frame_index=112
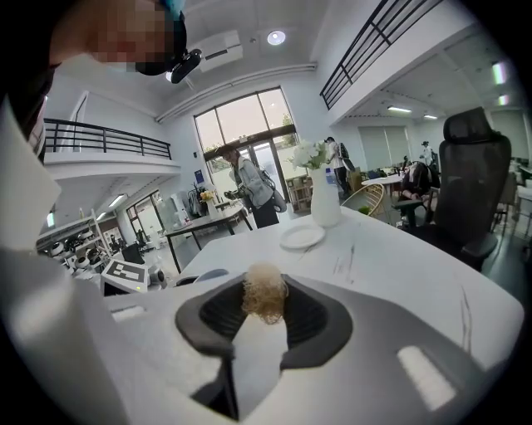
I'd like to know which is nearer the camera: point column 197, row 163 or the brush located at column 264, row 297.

The brush located at column 264, row 297

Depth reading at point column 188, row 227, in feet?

Approximately 5 feet

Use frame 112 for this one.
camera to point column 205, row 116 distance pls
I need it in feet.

Approximately 12 feet

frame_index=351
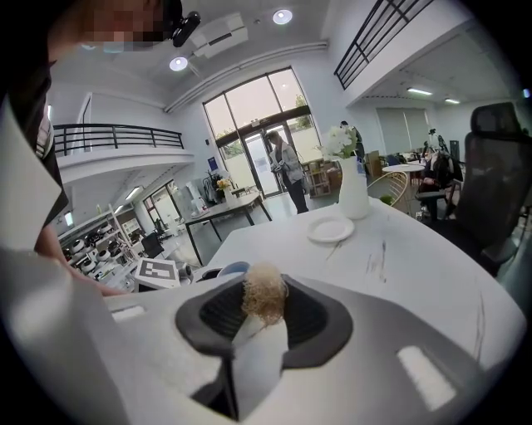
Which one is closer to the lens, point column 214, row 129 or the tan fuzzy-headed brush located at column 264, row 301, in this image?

The tan fuzzy-headed brush located at column 264, row 301

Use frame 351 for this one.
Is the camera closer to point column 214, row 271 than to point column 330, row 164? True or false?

True

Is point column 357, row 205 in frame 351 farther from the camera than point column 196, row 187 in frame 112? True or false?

False

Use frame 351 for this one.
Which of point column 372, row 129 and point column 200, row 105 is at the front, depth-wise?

Point column 372, row 129

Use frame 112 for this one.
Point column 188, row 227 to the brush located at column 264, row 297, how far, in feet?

Approximately 6 feet

